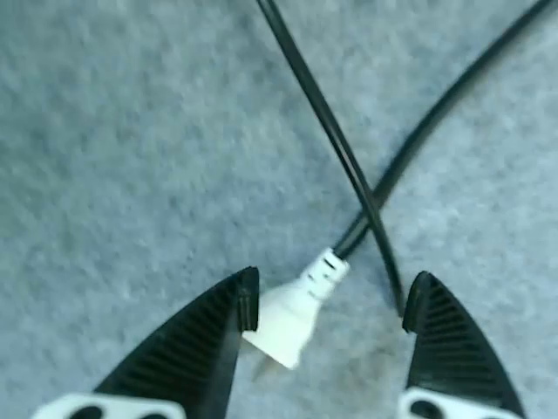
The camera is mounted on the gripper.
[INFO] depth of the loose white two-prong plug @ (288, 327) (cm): 12.1
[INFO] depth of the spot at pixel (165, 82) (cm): 10.7
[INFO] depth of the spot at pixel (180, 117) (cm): 11.0
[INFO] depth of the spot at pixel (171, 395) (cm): 7.9
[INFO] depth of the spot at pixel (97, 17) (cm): 10.1
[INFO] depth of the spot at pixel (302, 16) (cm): 10.0
